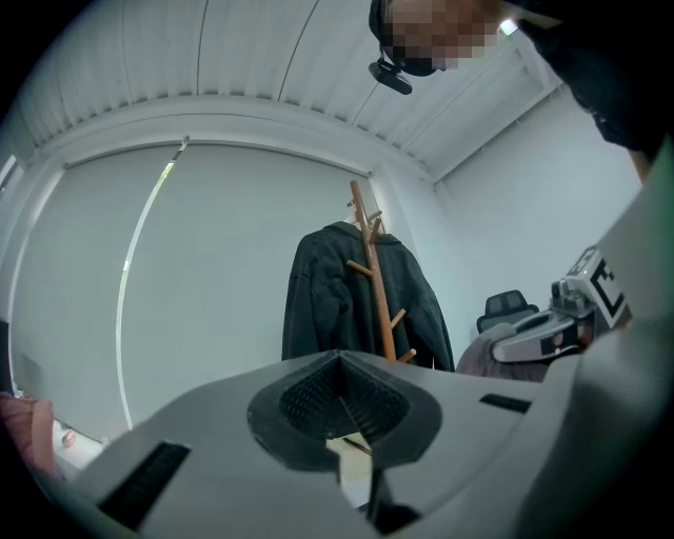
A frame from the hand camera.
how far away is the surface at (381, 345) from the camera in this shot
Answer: 0.447 meters
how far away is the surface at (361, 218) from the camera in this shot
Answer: 0.572 meters
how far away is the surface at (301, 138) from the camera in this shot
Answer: 1.138 meters
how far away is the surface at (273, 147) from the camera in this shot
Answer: 1.110 meters
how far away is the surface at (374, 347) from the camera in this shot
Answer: 0.435 meters
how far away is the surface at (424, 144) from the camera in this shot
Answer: 1.489 meters
